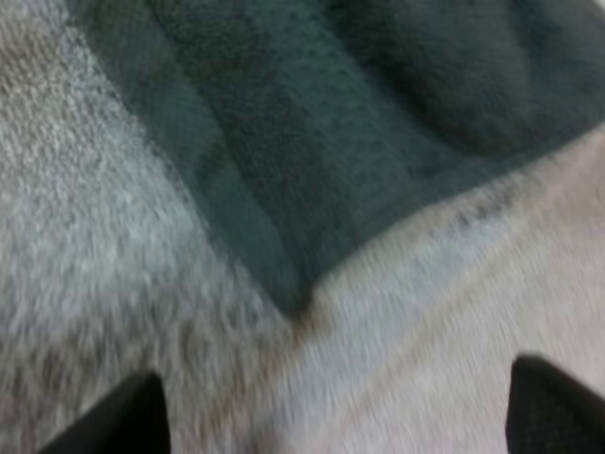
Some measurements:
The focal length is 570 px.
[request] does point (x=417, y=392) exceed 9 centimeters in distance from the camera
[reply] yes
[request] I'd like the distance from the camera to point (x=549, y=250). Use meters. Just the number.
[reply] 0.231
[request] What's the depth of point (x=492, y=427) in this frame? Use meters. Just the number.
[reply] 0.206
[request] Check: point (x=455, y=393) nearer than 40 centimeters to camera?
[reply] yes
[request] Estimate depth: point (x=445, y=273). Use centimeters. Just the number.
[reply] 19.7
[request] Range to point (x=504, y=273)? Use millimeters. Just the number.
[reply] 215
